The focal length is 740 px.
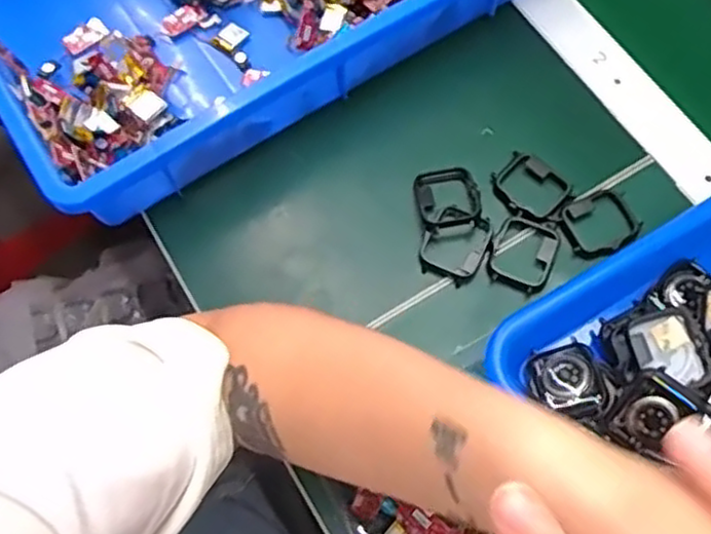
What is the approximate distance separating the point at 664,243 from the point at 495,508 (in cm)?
26.7

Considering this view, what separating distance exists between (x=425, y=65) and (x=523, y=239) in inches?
5.67

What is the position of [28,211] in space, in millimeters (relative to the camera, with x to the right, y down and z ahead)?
(-591, -101, 1373)

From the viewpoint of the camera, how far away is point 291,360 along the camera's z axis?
1.026ft

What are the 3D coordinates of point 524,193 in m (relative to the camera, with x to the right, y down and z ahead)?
(0.106, -0.046, 0.455)

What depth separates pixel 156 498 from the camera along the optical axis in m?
0.29

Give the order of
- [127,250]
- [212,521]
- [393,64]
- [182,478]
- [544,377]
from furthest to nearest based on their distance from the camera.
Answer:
[127,250] > [212,521] > [393,64] > [544,377] > [182,478]

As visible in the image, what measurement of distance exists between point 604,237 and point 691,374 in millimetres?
103

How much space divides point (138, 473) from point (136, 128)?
0.26 meters

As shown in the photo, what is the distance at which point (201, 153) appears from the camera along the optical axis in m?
0.45

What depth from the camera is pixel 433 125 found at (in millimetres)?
484

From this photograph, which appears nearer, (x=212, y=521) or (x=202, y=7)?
(x=202, y=7)

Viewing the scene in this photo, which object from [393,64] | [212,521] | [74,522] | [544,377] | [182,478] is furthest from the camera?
[212,521]

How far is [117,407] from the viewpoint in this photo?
0.29 m

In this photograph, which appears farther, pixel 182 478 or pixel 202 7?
pixel 202 7

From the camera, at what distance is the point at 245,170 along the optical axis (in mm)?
482

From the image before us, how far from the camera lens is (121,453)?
27.2 cm

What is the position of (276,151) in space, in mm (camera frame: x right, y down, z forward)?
(-51, -75, 485)

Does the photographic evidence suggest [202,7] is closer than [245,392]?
No

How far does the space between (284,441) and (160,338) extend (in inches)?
2.78

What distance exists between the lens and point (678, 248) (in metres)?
0.41

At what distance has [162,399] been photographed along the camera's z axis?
0.973 ft

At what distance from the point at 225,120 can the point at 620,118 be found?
255mm
